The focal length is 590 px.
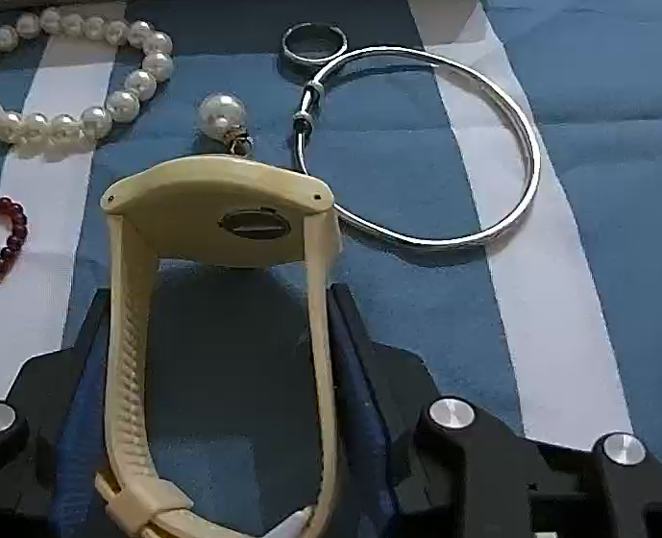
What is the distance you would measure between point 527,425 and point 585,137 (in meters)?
0.089

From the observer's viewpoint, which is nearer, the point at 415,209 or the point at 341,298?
the point at 341,298

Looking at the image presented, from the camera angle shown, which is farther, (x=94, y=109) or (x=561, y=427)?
(x=94, y=109)

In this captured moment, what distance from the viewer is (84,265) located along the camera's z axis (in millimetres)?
136

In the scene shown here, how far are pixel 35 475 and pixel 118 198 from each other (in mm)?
57

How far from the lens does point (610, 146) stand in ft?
0.532

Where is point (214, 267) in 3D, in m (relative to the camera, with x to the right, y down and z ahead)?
(-0.027, 0.000, 0.138)

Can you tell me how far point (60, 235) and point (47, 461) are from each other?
8.5 centimetres

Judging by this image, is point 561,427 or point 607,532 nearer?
point 607,532

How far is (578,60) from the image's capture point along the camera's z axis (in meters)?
0.181

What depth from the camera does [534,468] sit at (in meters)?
0.076

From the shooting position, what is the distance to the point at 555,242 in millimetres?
145

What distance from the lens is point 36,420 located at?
0.075 m

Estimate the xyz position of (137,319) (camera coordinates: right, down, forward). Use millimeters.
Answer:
(-38, 11, 114)

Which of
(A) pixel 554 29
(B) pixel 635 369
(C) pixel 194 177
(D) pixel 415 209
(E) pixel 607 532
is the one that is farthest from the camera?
(A) pixel 554 29

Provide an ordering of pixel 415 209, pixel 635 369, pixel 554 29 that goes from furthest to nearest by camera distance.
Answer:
pixel 554 29 > pixel 415 209 > pixel 635 369

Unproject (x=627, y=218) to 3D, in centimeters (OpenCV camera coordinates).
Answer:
(8.3, -1.0, 15.0)

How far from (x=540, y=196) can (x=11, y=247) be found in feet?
0.455

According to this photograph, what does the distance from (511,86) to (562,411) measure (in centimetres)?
10.0

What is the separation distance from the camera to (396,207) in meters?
0.148

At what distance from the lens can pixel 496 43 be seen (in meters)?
0.183

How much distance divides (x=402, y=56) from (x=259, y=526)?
0.140 metres

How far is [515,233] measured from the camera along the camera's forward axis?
0.146 meters
